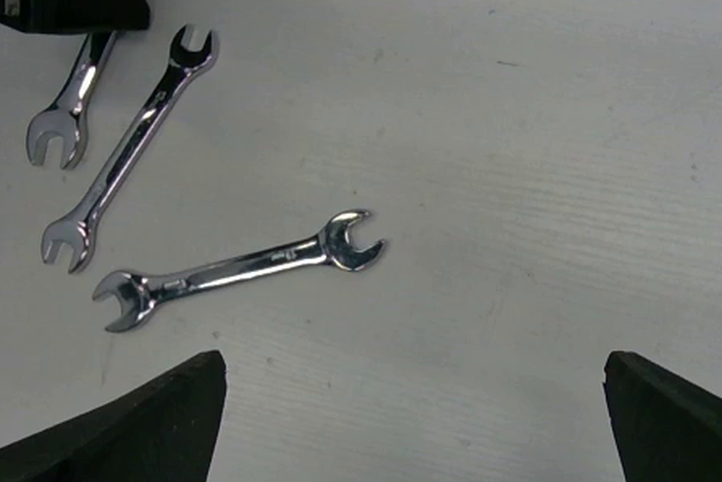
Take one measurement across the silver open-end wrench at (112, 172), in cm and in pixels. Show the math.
Physical size ≈ 12.1 cm
Endpoints: (68, 243), (190, 51)
Size in the image = √((190 − 68)² + (243 − 51)²) = 227 px
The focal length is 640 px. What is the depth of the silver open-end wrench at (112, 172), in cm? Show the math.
Depth = focal length × physical size ÷ size in the image = 640 × 12.1 ÷ 227 = 34.1 cm
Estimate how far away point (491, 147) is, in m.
0.293
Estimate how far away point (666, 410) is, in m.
0.112
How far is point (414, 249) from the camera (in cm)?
29.8
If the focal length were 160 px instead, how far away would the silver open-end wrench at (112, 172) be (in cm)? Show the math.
Depth = focal length × physical size ÷ size in the image = 160 × 12.1 ÷ 227 = 8.5 cm
